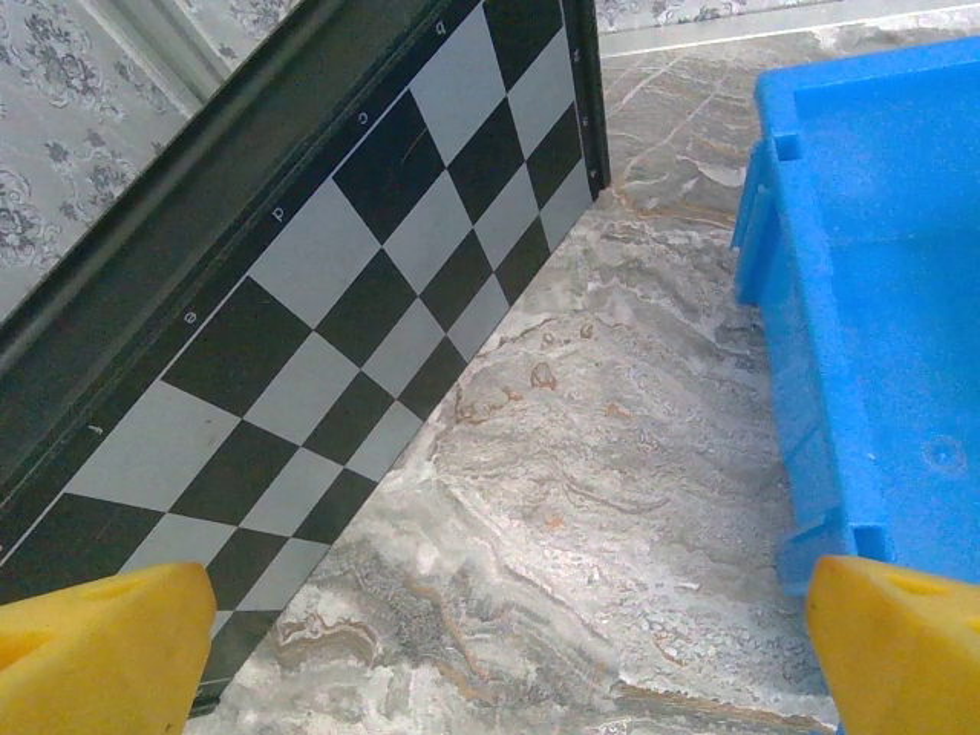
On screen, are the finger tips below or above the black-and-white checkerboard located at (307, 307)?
below
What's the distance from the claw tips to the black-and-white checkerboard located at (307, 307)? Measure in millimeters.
144
